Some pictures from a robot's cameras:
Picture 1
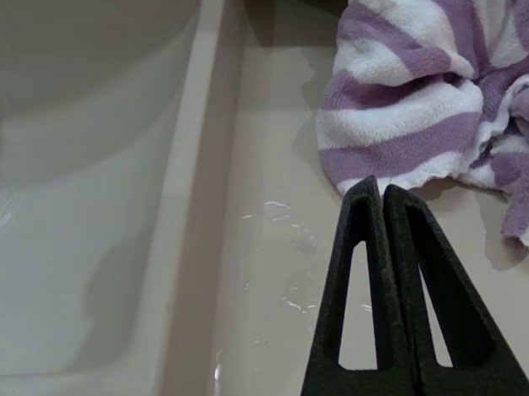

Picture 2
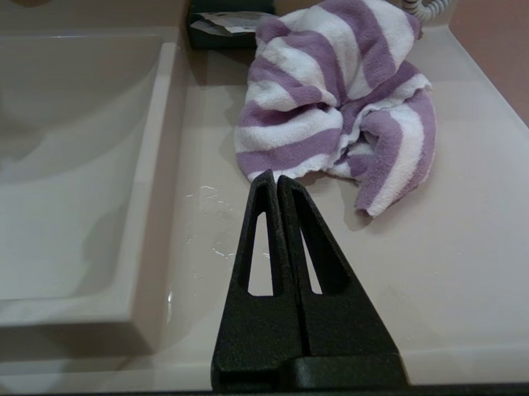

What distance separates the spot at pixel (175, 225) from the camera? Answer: 289 mm
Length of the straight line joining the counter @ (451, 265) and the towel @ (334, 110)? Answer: 156 mm
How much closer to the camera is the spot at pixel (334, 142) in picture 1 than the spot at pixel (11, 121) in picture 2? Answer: 110 mm
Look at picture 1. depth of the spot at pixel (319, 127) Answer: 315 mm
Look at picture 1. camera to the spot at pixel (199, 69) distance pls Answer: 321 mm
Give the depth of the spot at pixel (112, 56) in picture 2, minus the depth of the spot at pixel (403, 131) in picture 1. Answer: 90 mm
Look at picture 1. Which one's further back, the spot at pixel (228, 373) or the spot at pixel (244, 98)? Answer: the spot at pixel (244, 98)
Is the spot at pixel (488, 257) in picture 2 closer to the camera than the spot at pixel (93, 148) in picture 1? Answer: yes
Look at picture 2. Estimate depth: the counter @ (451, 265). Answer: 268 mm
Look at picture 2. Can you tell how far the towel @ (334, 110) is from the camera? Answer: 314 mm
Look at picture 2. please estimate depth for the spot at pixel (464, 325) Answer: 240 mm
